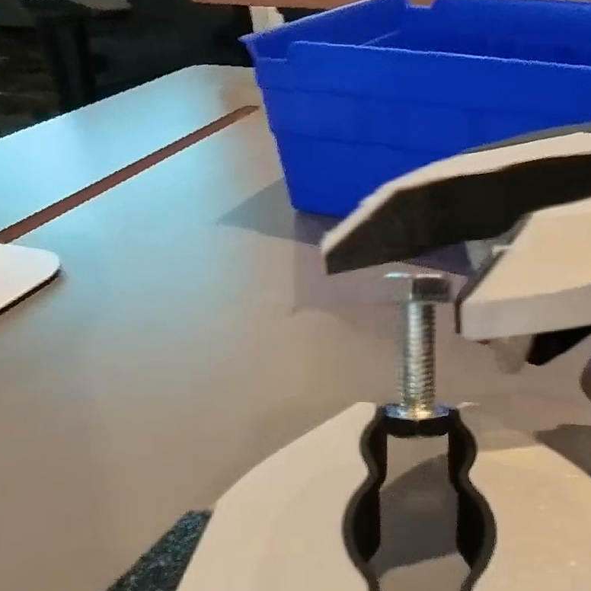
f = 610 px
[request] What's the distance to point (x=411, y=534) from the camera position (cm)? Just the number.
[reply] 20.0
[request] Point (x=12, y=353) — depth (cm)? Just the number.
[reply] 33.9
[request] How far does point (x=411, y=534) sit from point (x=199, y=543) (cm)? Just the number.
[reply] 13.4
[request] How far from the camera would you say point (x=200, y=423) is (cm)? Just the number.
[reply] 27.1
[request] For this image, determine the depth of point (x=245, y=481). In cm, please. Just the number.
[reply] 10.1
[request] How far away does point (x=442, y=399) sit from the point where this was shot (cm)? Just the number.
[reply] 26.5
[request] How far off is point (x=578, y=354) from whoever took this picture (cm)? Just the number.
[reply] 28.2
